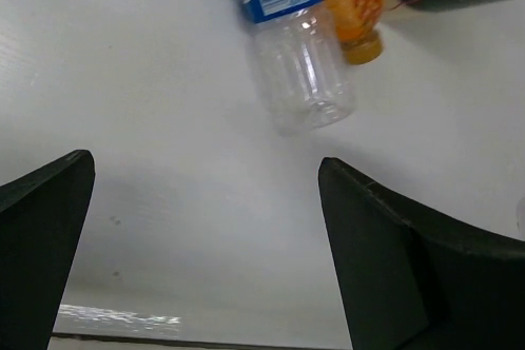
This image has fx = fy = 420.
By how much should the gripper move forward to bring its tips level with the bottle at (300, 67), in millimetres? 169 millimetres in the pointing direction.
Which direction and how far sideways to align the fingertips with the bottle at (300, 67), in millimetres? 71 millimetres right, more or less.
